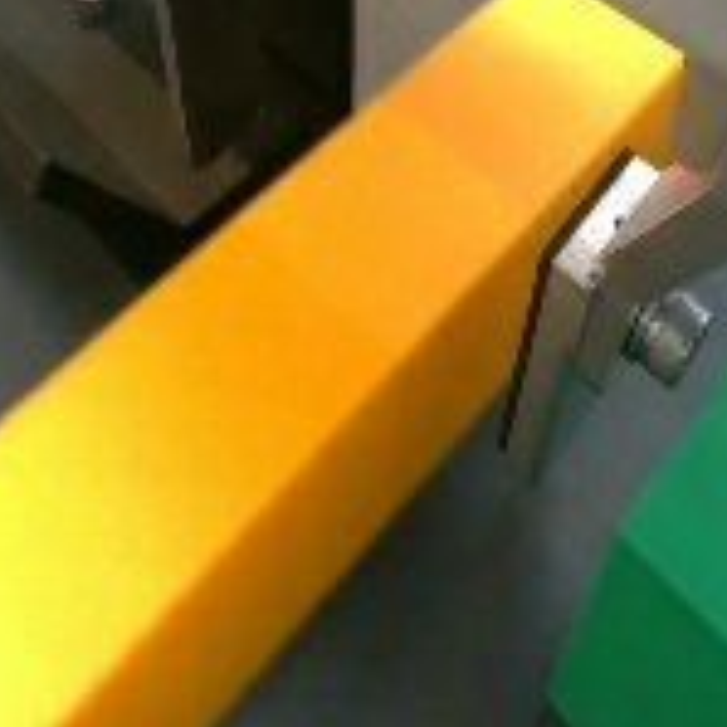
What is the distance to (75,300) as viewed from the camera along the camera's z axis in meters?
0.17

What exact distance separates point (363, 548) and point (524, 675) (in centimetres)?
3.4

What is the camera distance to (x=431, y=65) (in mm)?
155

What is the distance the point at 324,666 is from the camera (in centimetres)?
13.4

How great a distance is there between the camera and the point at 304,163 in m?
0.14

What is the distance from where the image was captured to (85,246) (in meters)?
0.18

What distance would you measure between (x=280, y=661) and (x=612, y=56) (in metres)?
0.11

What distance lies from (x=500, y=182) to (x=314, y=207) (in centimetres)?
3.3

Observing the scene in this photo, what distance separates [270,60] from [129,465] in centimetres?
12.1

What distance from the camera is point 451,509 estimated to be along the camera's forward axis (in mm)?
150

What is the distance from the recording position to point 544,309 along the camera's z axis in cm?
10.7

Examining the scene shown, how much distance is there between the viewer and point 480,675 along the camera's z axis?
0.13 metres

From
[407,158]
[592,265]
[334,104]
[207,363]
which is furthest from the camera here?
[334,104]

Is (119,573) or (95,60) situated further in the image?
(95,60)

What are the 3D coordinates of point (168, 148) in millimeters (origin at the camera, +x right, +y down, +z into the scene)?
(-49, -40, 189)

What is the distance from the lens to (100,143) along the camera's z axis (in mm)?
187

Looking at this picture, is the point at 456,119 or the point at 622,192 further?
the point at 456,119

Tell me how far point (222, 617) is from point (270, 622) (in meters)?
0.02

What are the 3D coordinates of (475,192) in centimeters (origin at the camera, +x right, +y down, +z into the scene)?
(2.0, -2.3, 13.7)

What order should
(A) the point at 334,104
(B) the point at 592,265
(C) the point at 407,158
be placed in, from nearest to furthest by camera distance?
1. (B) the point at 592,265
2. (C) the point at 407,158
3. (A) the point at 334,104

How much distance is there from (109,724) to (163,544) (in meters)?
0.02

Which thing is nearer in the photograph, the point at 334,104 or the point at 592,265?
the point at 592,265

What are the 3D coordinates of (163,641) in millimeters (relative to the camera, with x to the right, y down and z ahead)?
(-27, 29, 102)
